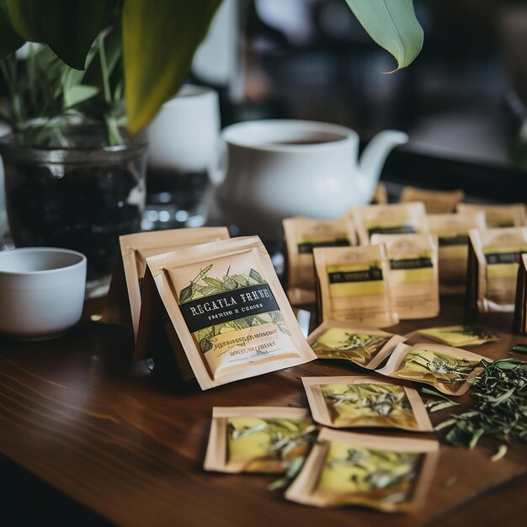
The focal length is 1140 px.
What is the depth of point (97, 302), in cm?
87.1
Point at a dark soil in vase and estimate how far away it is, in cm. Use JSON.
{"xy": [73, 209], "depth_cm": 85.8}
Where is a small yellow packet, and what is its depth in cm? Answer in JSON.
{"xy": [366, 472], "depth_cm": 62.9}
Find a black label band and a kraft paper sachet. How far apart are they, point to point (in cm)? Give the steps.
Black label band: pixel (228, 306), depth ≈ 75.1 cm
Kraft paper sachet: pixel (222, 312), depth ≈ 74.6 cm
Offset in the image plane ≈ 0.5 cm
Depth offset = 75.1 - 74.6 = 0.5 cm
Distance = √(offset in the image plane² + depth offset²) = √(0.5² + 0.5²) = 0.7 cm
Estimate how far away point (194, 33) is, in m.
0.63
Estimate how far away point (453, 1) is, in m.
1.10
